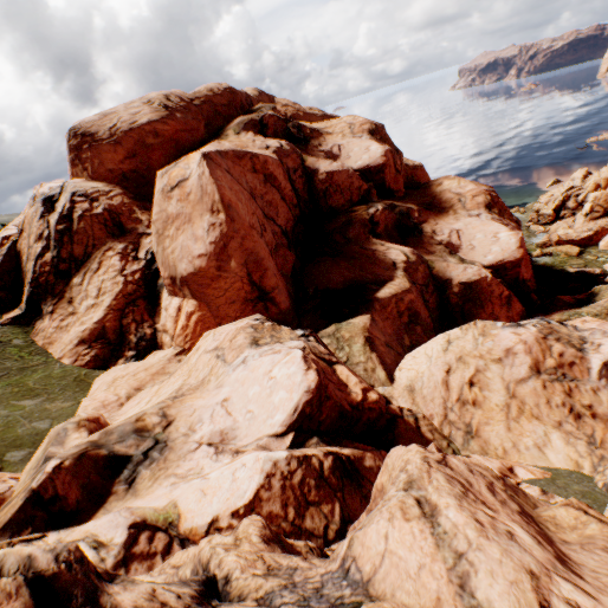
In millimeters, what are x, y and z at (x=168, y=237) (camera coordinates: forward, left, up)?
(26476, 9571, 4752)

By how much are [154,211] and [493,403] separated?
24533 millimetres

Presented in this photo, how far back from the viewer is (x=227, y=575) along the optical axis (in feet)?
12.5

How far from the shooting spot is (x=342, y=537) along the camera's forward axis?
9.46 m

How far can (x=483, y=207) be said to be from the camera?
1470 inches

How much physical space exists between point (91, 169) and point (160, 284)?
13055 millimetres

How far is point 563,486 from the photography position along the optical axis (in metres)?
12.0

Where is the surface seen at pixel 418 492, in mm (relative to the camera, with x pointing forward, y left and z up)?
(3986, -1180, -1949)

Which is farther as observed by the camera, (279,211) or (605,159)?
(605,159)

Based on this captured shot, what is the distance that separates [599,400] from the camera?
14.7 meters

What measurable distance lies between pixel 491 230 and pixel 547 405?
2358 cm

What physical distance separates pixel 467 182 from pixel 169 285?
33116mm

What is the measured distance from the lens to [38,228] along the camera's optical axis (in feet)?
103

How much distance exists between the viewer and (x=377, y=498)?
5.98 metres

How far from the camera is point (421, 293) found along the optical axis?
28.8m

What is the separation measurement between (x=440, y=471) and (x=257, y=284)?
64.6 ft

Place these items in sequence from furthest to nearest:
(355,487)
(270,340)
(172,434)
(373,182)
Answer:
(373,182)
(270,340)
(172,434)
(355,487)

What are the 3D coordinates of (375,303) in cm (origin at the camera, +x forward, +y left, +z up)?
(2346, -441, 7)

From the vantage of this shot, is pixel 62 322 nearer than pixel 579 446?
No

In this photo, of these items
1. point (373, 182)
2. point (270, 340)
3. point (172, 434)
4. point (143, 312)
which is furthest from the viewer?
point (373, 182)

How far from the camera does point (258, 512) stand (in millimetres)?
9199

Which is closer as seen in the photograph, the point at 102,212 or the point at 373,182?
the point at 102,212

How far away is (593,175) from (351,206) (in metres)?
45.3
